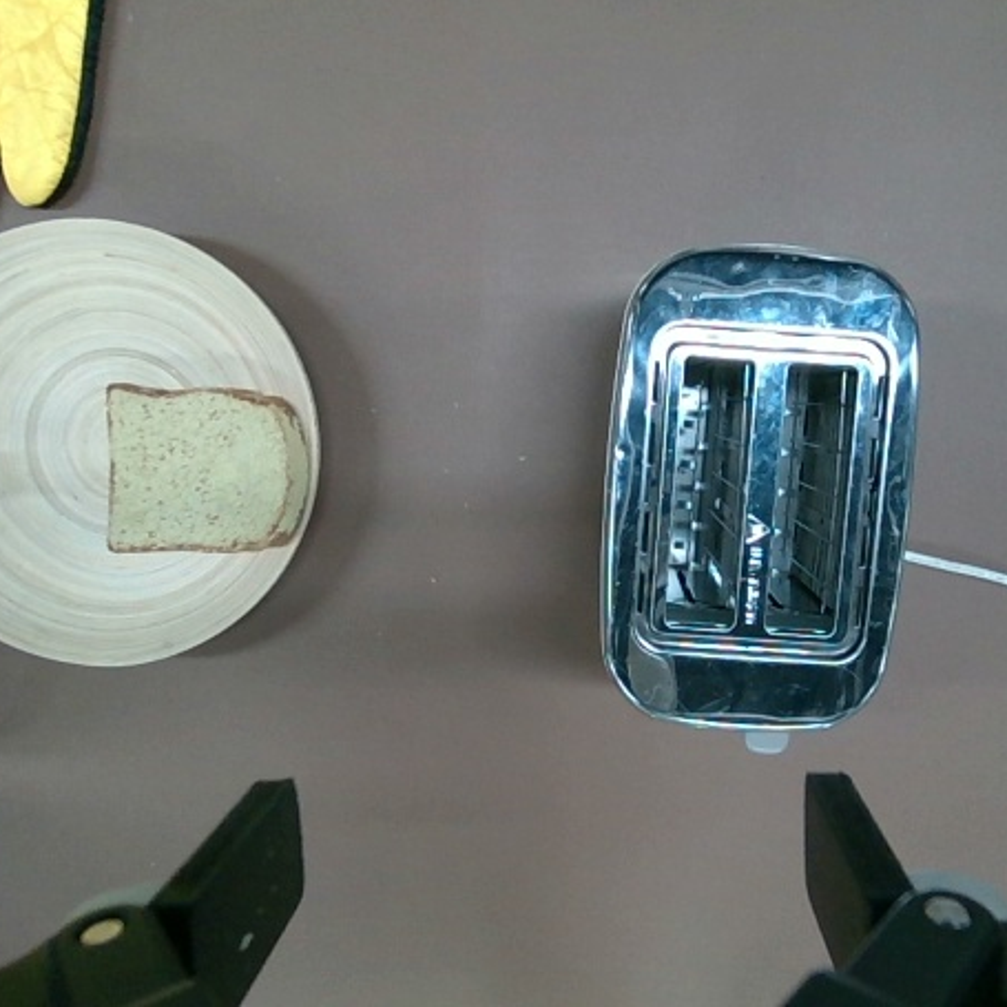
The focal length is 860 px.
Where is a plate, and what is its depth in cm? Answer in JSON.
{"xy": [56, 310], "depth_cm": 58.2}
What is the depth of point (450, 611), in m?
0.624
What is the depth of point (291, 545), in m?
0.589
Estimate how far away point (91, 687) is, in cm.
63.2
